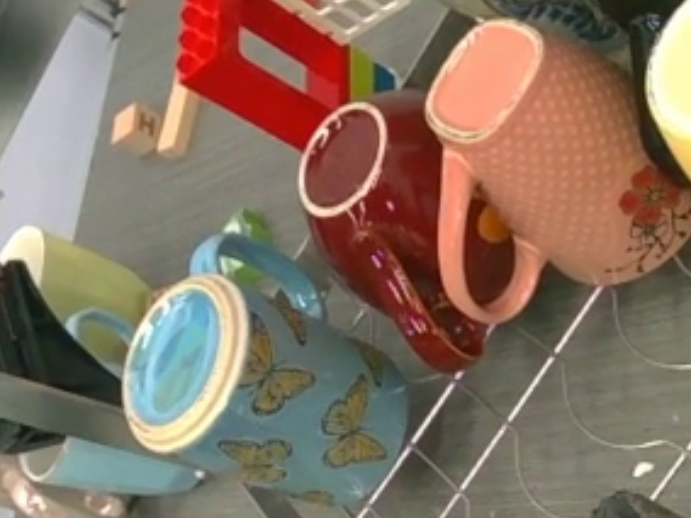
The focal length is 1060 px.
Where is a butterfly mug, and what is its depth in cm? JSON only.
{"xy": [263, 397], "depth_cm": 45.1}
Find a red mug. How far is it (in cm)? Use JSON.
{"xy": [373, 154], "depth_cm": 46.1}
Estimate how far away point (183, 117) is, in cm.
85.3
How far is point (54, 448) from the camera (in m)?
0.635
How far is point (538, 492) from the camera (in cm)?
50.6
